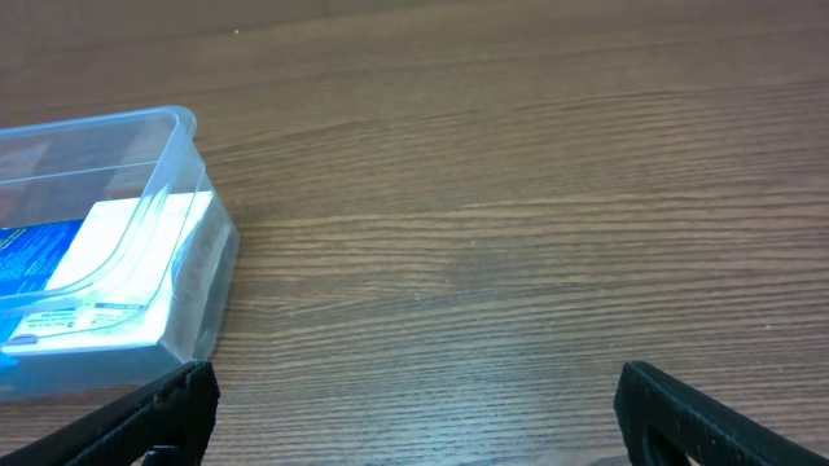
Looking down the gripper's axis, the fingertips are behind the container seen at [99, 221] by 6.7in.
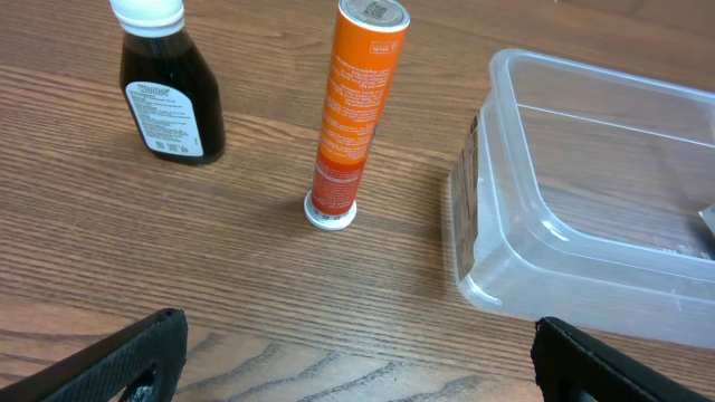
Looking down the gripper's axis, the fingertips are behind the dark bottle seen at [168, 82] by 4.9in.
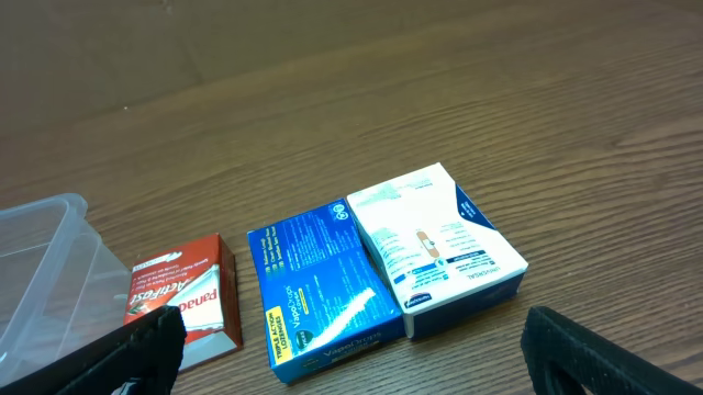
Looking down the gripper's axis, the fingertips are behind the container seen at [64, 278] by 4.2in.
